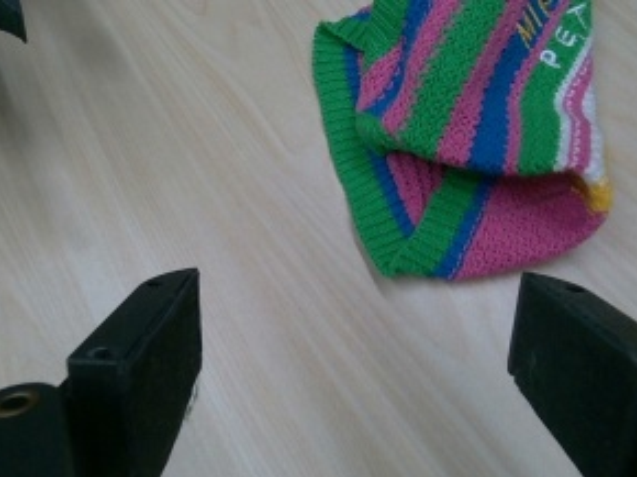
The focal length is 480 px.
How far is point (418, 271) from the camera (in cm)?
20.4
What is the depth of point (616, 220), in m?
0.204
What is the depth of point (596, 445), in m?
0.074
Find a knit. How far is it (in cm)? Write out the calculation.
Pixel: (453, 80)
Opposite edges: (330, 149), (595, 120)
Apparent size = sqrt((595 - 330)^2 + (149 - 120)^2) = 267 px
Actual size ≈ 11.9 cm
Depth = focal length * actual size / apparent size = 480 * 11.9 / 267 = 21.4 cm
